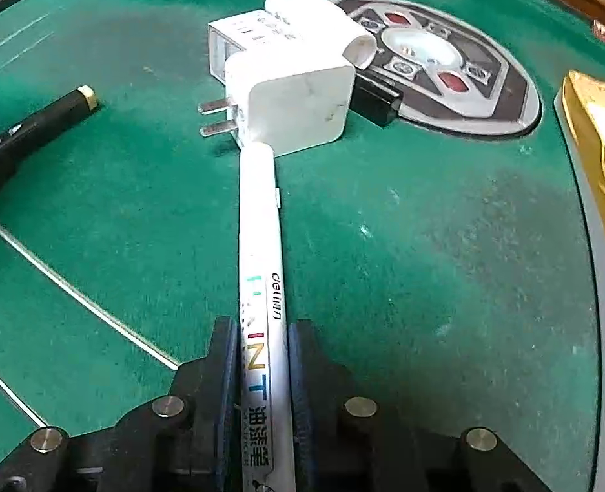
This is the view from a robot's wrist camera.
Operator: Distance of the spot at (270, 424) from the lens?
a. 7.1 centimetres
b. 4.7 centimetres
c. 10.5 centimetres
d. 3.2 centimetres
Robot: c. 10.5 centimetres
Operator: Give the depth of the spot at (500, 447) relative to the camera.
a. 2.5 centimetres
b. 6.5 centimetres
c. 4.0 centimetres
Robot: b. 6.5 centimetres
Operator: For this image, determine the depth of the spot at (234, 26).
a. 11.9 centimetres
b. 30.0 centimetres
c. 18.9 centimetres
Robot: c. 18.9 centimetres
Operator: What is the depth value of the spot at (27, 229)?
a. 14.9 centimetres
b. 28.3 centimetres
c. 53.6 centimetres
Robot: a. 14.9 centimetres
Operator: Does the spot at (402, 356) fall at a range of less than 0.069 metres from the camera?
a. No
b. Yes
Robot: a. No
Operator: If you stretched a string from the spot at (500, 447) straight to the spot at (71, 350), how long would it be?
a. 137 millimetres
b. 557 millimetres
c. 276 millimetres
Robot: a. 137 millimetres
